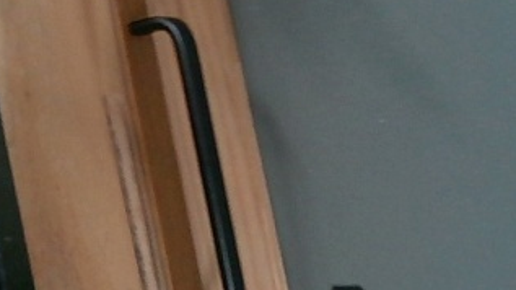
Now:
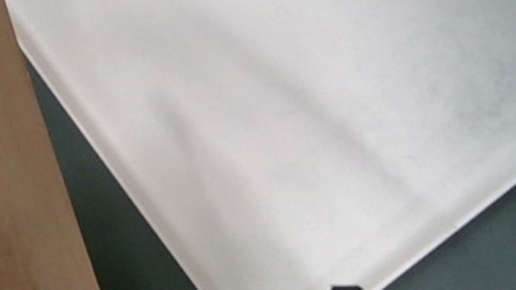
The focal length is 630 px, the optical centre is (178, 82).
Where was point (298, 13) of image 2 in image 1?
out of view
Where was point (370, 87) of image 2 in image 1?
out of view
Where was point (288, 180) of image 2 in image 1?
out of view
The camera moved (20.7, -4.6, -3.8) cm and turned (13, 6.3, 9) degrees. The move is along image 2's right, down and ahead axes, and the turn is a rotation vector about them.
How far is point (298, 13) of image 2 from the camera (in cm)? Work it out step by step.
Match in image 1: out of view, so can't triangulate
Depth ≈ 36.4 cm
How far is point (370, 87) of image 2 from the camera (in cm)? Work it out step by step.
Match in image 1: out of view, so can't triangulate
Depth ≈ 34.7 cm
